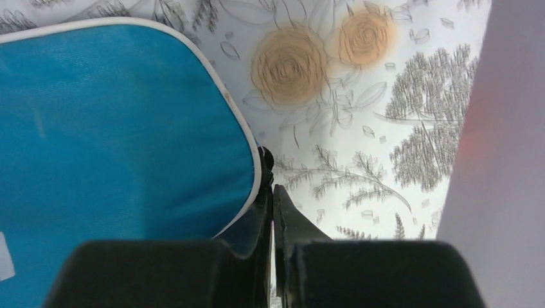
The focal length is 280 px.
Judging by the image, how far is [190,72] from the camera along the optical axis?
0.125 metres

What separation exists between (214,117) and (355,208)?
109 mm

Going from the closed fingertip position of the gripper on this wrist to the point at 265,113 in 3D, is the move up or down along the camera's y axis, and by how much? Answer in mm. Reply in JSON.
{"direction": "up", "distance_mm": 41}

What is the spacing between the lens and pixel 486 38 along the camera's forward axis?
0.505ft

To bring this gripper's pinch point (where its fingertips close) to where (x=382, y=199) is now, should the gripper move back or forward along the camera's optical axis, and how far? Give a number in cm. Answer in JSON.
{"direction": "forward", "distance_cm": 3.5}

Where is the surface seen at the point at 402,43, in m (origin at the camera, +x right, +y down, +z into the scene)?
(0.067, -0.060, 0.146)

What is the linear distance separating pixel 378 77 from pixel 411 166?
6.5 cm

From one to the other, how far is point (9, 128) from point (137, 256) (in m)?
0.128

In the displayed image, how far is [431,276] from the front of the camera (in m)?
0.031

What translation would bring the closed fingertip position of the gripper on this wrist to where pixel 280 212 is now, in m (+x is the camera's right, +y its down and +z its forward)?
(0.003, 0.002, -0.048)

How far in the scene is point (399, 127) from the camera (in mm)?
165

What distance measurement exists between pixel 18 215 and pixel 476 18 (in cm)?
24.8

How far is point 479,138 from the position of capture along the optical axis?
7.07 inches

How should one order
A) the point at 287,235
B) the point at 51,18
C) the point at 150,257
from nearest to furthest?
the point at 150,257
the point at 287,235
the point at 51,18

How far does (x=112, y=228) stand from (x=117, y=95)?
0.207 feet

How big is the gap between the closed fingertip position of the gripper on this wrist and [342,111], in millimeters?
58

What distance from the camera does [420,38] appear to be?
0.146 m

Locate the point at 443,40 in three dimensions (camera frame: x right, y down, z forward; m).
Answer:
(0.091, -0.064, 0.149)

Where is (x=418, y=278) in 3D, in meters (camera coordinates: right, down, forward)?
(0.016, 0.014, 0.031)

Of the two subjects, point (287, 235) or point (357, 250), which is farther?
point (287, 235)

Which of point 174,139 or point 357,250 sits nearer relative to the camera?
point 357,250

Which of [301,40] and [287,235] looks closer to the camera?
[287,235]

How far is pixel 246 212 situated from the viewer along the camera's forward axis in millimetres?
102

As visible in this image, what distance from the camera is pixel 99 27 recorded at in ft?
0.369

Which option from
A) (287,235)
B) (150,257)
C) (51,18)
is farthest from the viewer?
(51,18)

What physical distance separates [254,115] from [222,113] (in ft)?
0.062

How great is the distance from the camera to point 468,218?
20.0cm
